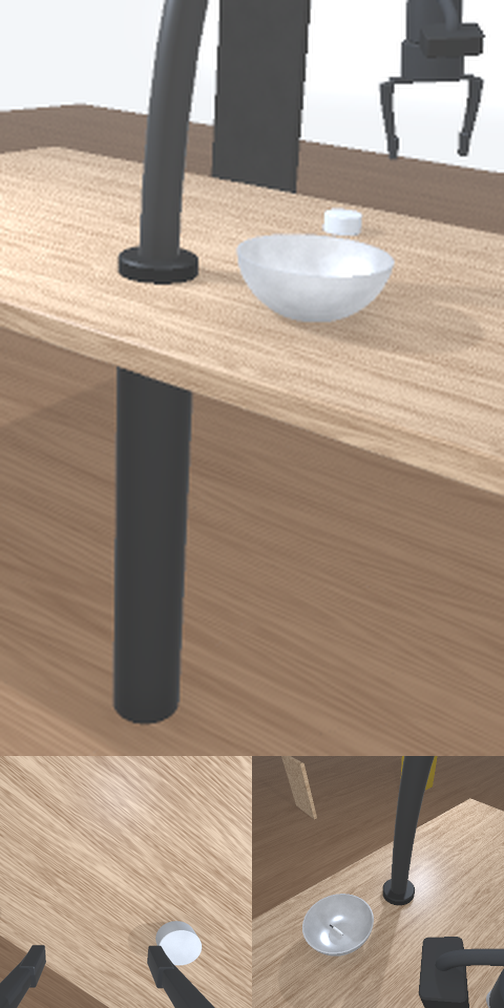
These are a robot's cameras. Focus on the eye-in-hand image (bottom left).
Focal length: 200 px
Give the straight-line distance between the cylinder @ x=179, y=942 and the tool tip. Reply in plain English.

The distance from the fingertips to the cylinder @ x=179, y=942 is 13.5 centimetres.

